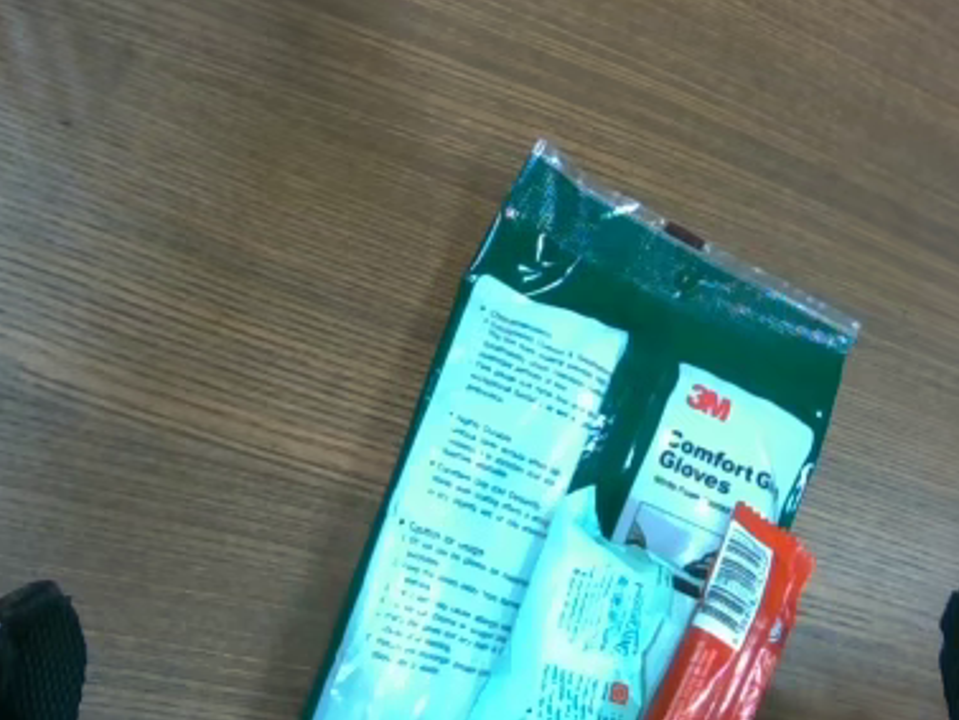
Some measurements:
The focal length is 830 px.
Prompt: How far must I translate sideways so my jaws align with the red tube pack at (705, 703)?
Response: About 51 millimetres right, I think.

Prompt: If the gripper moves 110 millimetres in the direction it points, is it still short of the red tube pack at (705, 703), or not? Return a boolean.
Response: false

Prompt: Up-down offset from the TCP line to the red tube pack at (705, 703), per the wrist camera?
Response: Go 110 millimetres down.

